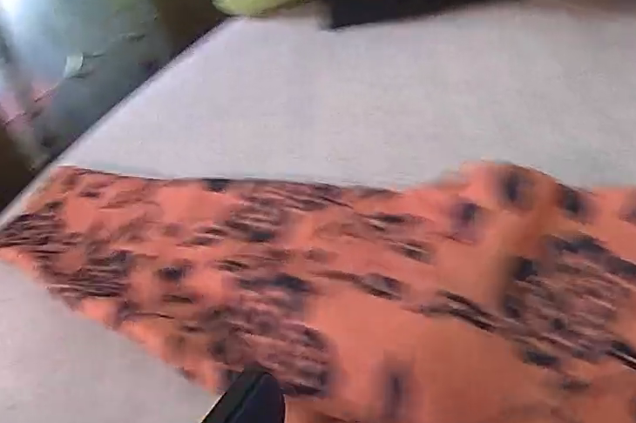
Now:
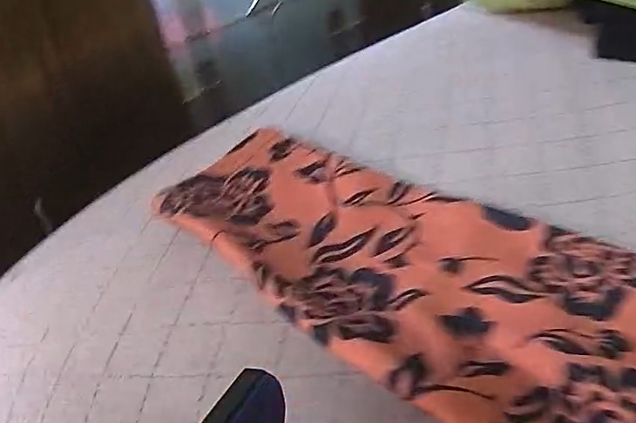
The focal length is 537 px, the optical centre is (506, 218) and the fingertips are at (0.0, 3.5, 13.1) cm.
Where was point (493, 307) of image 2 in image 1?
[194, 253]
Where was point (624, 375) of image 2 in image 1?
[275, 279]
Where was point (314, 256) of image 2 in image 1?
[88, 253]
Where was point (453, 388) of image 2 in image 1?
[152, 317]
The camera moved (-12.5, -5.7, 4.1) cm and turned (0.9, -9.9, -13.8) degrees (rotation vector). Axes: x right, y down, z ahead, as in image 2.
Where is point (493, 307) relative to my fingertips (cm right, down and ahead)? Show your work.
Match in image 1: (194, 253)
Lens distortion: too large to triangulate
Depth by eye ≈ 26.1 cm
Right of the camera = (x - centre x) × depth / focal length = (493 - 506) × 26.1 / 537 = -0.6 cm
Down from the camera = (y - centre y) × depth / focal length = (307 - 218) × 26.1 / 537 = 4.3 cm
Offset = (right, down, depth) - fingertips = (-0.6, 4.3, 26.1) - (0.0, 3.5, 13.1) = (-0.6, 0.8, 13.0) cm
Between the fingers? no
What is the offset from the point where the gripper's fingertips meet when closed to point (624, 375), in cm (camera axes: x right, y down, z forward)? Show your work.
Match in image 1: (275, 279)
Lens distortion: too large to triangulate
Depth by eye ≈ 22.2 cm
Right of the camera ≈ 5.1 cm
Down from the camera ≈ 6.8 cm
Offset = (right, down, depth) - fingertips = (5.1, 6.8, 22.2) - (0.0, 3.5, 13.1) = (5.1, 3.3, 9.1) cm
Between the fingers? no
